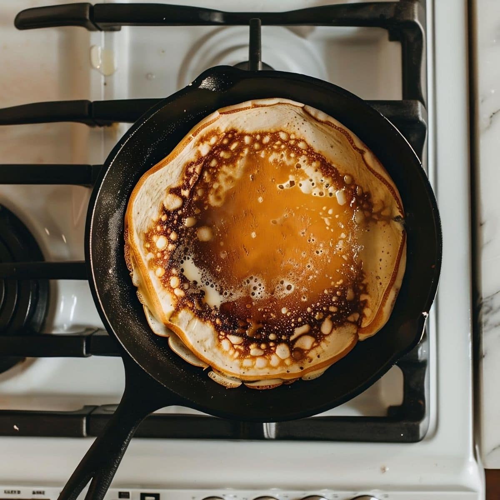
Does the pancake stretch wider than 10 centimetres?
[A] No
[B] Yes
[B] Yes
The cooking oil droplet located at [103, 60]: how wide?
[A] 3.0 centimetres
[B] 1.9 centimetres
[B] 1.9 centimetres
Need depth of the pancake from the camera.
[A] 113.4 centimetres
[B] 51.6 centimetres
[B] 51.6 centimetres
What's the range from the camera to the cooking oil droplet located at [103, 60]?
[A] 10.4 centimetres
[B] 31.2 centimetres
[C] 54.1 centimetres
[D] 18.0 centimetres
[C] 54.1 centimetres
